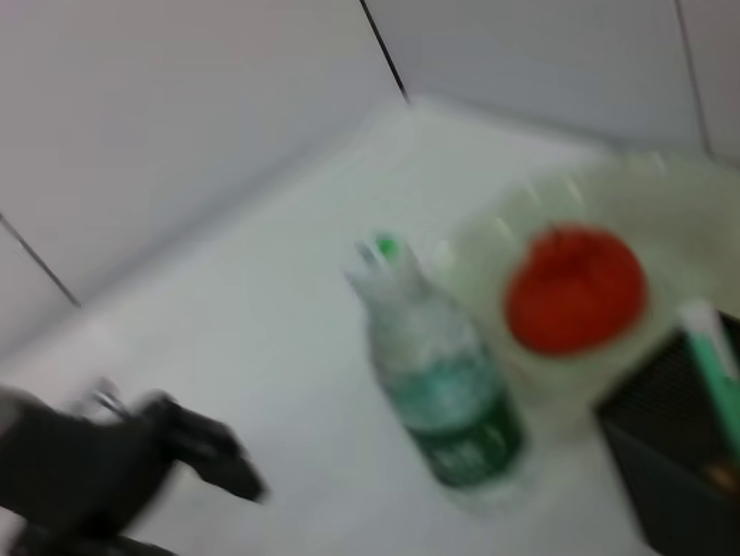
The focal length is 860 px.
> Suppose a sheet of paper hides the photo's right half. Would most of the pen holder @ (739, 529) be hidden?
yes
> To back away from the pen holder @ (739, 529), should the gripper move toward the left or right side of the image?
left
